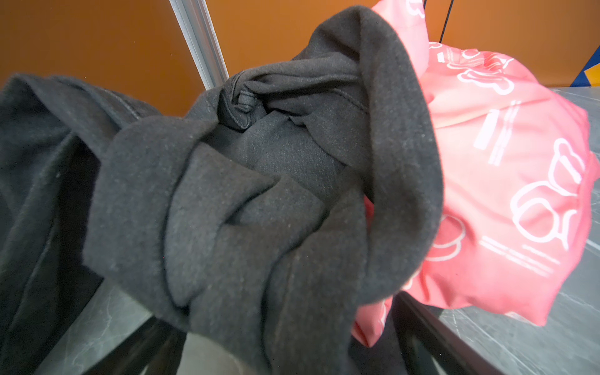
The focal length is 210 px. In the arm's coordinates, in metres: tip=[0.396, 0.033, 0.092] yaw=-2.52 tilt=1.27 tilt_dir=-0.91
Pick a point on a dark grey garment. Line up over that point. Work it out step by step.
Dark grey garment: at (259, 194)
Spot straight below the gripper: (292, 305)
Gap right in the image ≈ -0.009 m
Gap up in the image ≈ 0.031 m
Image right, in the arm's axes = (cos(yaw), sin(yaw)) = (cos(-2.52), sin(-2.52)) = (-0.813, -0.582)
Image up, in the arm's axes = (-sin(yaw), cos(yaw)) = (0.582, -0.813)
Move = gap right * image right + gap up * image up = -0.009 * (-0.813, -0.582) + 0.031 * (0.582, -0.813) = (0.025, -0.020) m
Goal = tip + move = (0.396, 0.033) + (0.025, -0.020) = (0.421, 0.013) m
Distance to move = sqrt(0.025^2 + (-0.020)^2) = 0.032 m
Lined up before moving (within 0.02 m)? 0.032 >= 0.02, so no
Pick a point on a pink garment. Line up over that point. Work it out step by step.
Pink garment: at (503, 178)
Spot straight below the gripper: (292, 305)
Gap right in the image ≈ 0.123 m
Gap up in the image ≈ 0.056 m
Image right, in the arm's axes = (cos(yaw), sin(yaw)) = (cos(-2.52), sin(-2.52)) = (-0.813, -0.582)
Image up, in the arm's axes = (-sin(yaw), cos(yaw)) = (0.582, -0.813)
Move = gap right * image right + gap up * image up = 0.123 * (-0.813, -0.582) + 0.056 * (0.582, -0.813) = (-0.067, -0.117) m
Goal = tip + move = (0.396, 0.033) + (-0.067, -0.117) = (0.329, -0.084) m
Distance to move = sqrt((-0.067)^2 + (-0.117)^2) = 0.135 m
Lined up before moving (within 0.02 m)? 0.135 >= 0.02, so no
